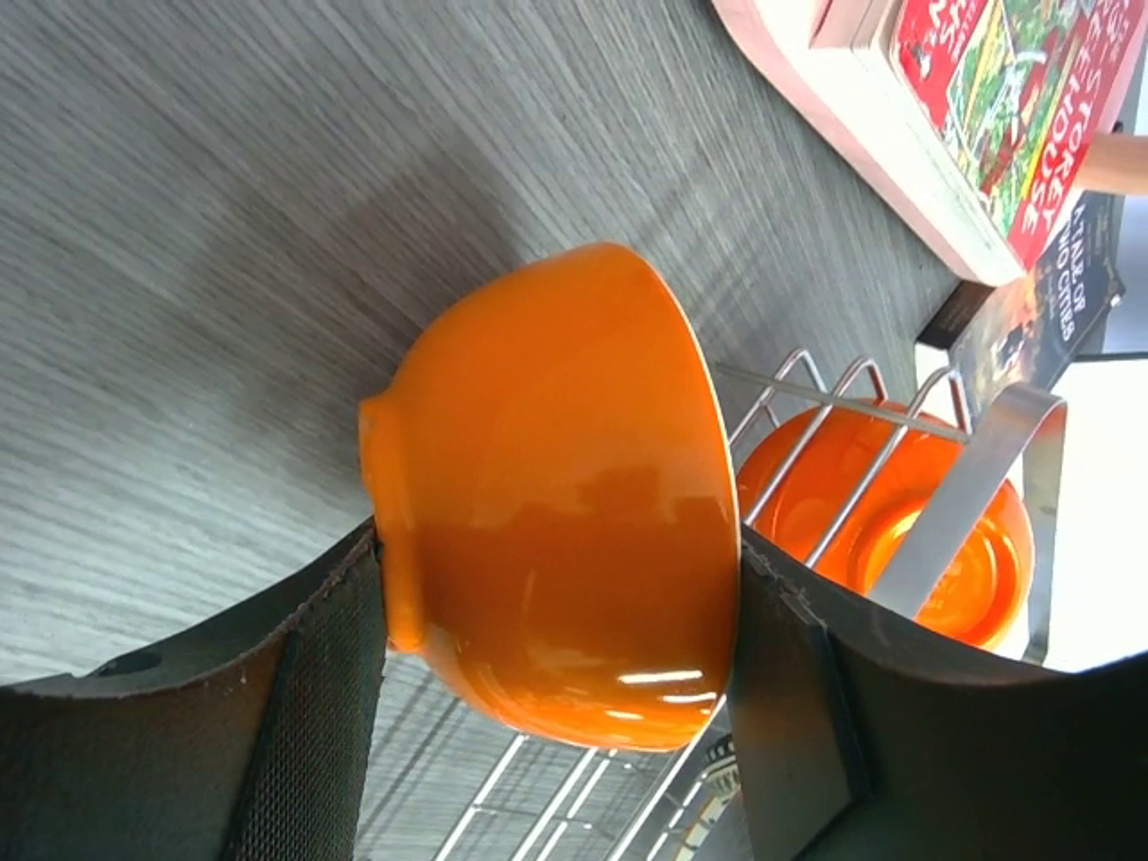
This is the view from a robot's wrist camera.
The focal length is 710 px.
What distance separates the glossy orange bowl at pixel (x=547, y=474) from the camera? 11.8cm.
how wide the glossy orange bowl at pixel (x=547, y=474) is? 6.2cm.
What's the biggest dimension of the glossy orange bowl at pixel (x=547, y=474)? 9.2cm.
